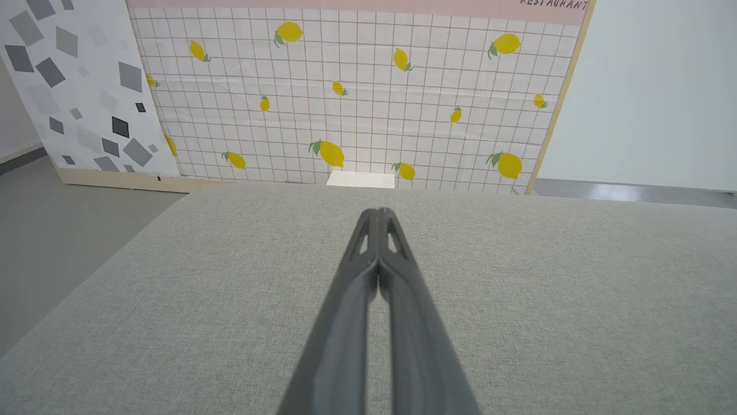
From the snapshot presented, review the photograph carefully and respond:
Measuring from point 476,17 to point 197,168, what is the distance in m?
1.005

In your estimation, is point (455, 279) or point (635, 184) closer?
point (455, 279)

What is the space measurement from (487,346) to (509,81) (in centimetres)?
78.0

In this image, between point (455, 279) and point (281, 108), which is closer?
point (455, 279)

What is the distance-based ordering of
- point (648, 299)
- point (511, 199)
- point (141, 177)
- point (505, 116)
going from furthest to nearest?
point (141, 177), point (505, 116), point (511, 199), point (648, 299)

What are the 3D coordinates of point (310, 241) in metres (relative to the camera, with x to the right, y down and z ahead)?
(-0.065, 0.051, 0.322)

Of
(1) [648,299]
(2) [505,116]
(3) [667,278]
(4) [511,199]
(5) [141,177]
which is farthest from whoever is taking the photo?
(5) [141,177]

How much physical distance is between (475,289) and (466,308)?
2.6 centimetres

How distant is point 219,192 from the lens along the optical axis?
0.445m

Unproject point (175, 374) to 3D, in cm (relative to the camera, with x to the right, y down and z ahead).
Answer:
(-14.0, 13.0, 19.9)

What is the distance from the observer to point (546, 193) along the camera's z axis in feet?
3.751

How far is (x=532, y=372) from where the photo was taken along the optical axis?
0.655ft

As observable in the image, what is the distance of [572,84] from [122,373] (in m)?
1.248

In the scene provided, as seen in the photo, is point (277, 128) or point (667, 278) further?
point (277, 128)

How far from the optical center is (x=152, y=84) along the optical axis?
0.851 meters

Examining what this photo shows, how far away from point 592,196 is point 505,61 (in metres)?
0.763

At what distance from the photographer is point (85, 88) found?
0.867 metres

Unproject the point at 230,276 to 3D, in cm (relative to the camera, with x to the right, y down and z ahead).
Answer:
(-13.6, 8.0, 27.8)

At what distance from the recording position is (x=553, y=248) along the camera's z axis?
0.315m

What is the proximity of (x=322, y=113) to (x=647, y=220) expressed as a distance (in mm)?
777

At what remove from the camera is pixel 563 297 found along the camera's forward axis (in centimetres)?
25.7

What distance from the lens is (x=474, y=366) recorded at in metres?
0.203

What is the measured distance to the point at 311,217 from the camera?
1.193 feet
